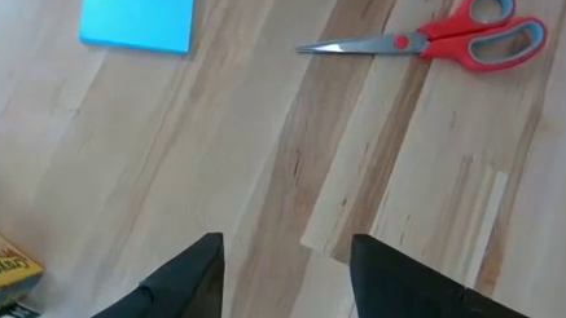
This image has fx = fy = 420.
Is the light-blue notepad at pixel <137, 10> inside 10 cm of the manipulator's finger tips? Nope.
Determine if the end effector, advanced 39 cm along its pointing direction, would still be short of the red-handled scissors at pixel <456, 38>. Nope.
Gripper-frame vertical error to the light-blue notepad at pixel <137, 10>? Up 6.9 cm.
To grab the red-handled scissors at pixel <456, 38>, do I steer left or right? Right.
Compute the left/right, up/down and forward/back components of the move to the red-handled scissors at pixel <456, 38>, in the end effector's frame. Right 14.7 cm, then up 5.0 cm, then forward 25.2 cm.
